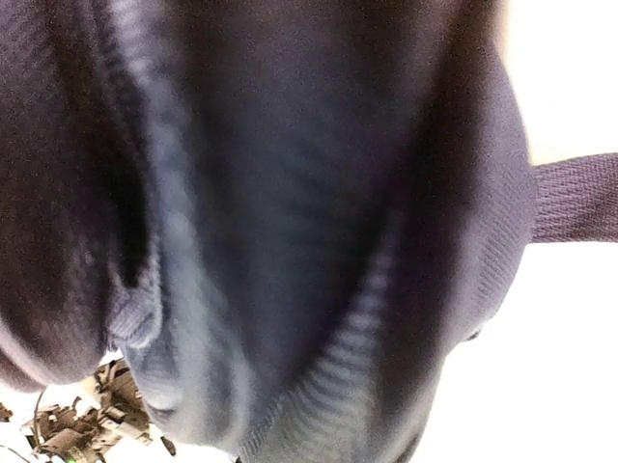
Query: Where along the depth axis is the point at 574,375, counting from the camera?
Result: 7.8 cm
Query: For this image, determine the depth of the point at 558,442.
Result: 8.2 cm
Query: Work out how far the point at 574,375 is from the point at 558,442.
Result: 3.3 cm
